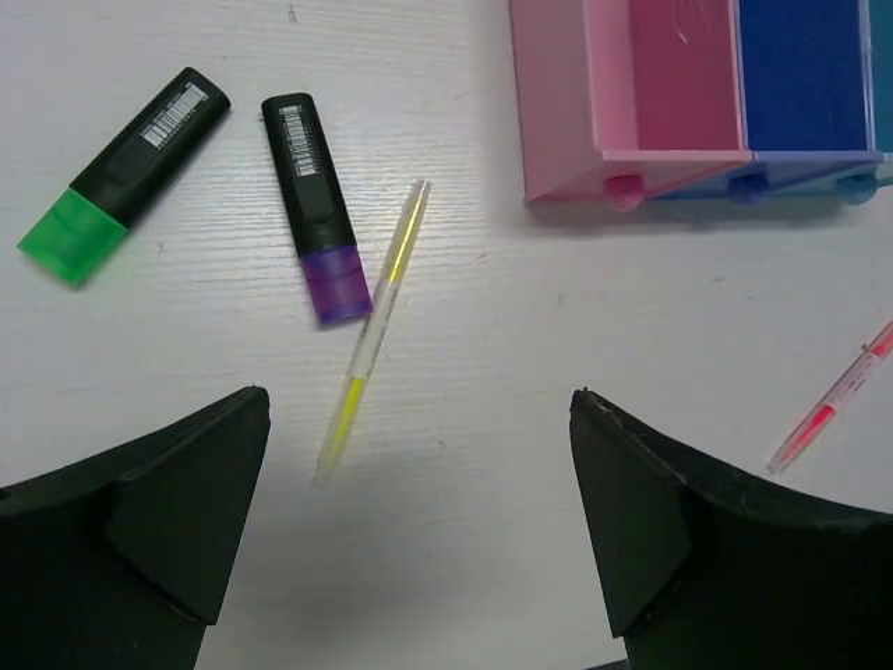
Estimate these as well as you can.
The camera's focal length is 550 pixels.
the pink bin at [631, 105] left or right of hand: right
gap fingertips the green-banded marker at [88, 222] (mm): 166
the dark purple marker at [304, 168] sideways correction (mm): left by 54
